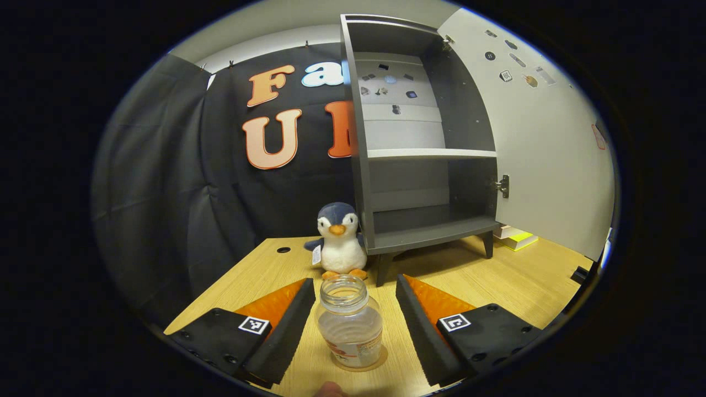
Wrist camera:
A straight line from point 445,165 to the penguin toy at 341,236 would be 18.4 inches long.
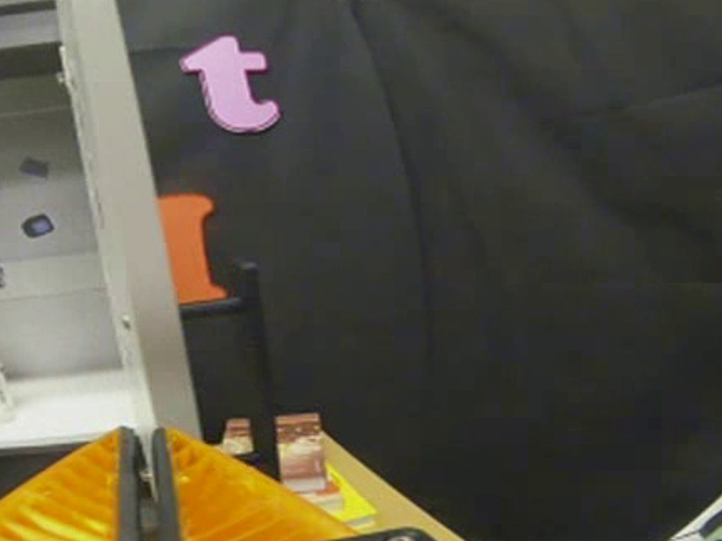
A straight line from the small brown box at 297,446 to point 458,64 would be 10.7 inches long.
